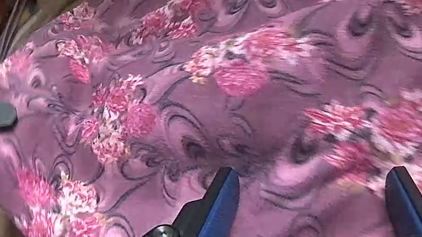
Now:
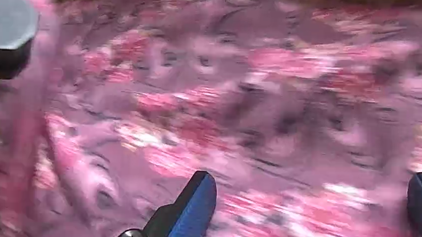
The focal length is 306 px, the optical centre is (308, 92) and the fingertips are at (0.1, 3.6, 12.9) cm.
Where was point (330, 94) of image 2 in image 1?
[394, 4]
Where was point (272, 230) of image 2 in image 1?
[355, 145]
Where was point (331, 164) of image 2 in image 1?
[402, 70]
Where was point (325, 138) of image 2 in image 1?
[393, 42]
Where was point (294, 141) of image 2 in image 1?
[366, 43]
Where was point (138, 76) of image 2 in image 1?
[202, 27]
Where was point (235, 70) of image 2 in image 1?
[299, 5]
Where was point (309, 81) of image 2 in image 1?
out of view
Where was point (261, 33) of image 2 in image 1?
out of view
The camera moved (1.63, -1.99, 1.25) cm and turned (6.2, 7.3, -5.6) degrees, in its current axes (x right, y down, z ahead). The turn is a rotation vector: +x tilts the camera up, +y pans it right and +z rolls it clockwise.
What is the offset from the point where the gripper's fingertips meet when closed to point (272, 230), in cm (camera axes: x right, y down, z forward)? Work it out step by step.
Match in image 1: (355, 145)
Lens distortion: too large to triangulate
Estimated depth: about 11.0 cm
Right of the camera: about -1.4 cm
Down from the camera: about 5.4 cm
Offset = (right, down, depth) - fingertips = (-1.4, 5.4, 11.0) - (0.1, 3.6, 12.9) = (-1.5, 1.8, -1.9) cm
Would the fingertips close on that exact spot? maybe
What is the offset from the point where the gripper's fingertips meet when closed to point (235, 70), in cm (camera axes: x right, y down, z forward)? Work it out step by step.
Match in image 1: (299, 5)
Lens distortion: small
Without the rotation = (299, 5) rotated by (-6.2, -7.3, 5.6) degrees = (267, 37)
Disparity in y = 37 - 70 = -33 px
Pixels from centre = 37 - 92 = -55 px
Depth = (focal length * move down - pixels from centre * move ahead) / disparity = (306 * (-1.99) - (-55) * 1.25) / (-33) = (-608.94 - (-68.75)) / (-33) = -540.19 / (-33) = 16.4 cm
Right of the camera = (x - centre x) * depth / focal length = (235 - 308) * 16.4 / 306 = -3.9 cm
Down from the camera = (y - centre y) * depth / focal length = (70 - 92) * 16.4 / 306 = -1.2 cm
Offset = (right, down, depth) - fingertips = (-3.9, -1.2, 16.4) - (0.1, 3.6, 12.9) = (-4.0, -4.8, 3.5) cm
Would the fingertips close on that exact spot? no
